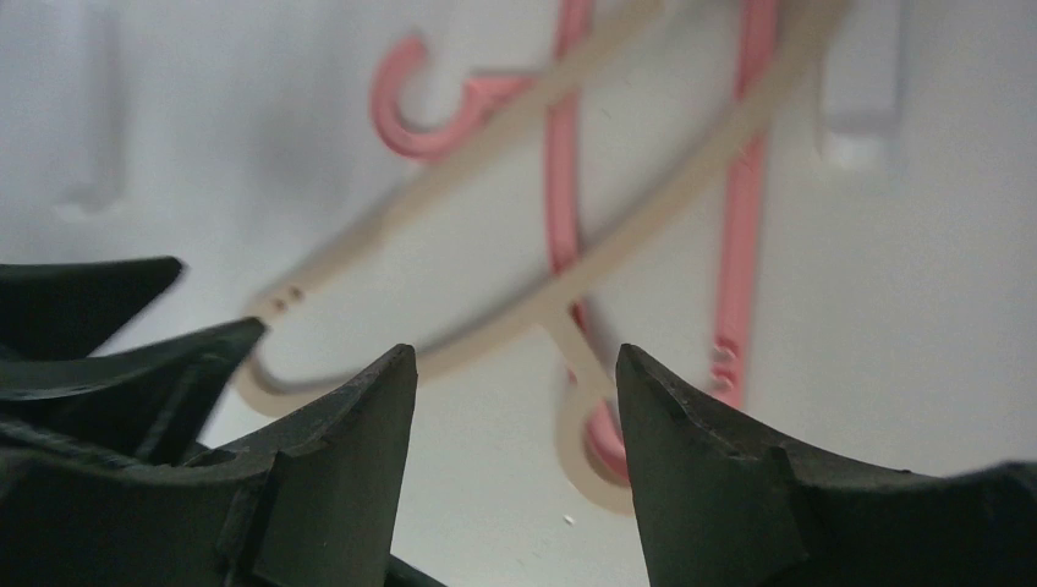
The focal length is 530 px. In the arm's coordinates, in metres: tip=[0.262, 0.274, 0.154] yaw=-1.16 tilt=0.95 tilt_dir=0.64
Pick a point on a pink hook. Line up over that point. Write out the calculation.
Pink hook: pixel (487, 92)
Spot straight below the gripper: (596, 330)
Offset right in the picture ≈ -0.063 m
Offset up in the picture ≈ 0.138 m
Picture right, in the arm's axes = (cos(yaw), sin(yaw)) = (cos(-1.16), sin(-1.16)) = (0.399, -0.917)
Picture up, in the arm's axes = (-sin(yaw), cos(yaw)) = (0.917, 0.399)
Move = offset right × picture right + offset up × picture up = -0.063 × (0.399, -0.917) + 0.138 × (0.917, 0.399) = (0.101, 0.113) m
New position = tip + move = (0.262, 0.274) + (0.101, 0.113) = (0.363, 0.387) m
Distance to move = √(0.101² + 0.113²) = 0.152 m
Lined up before moving (within 0.02 m)? 0.152 ≥ 0.02, so no
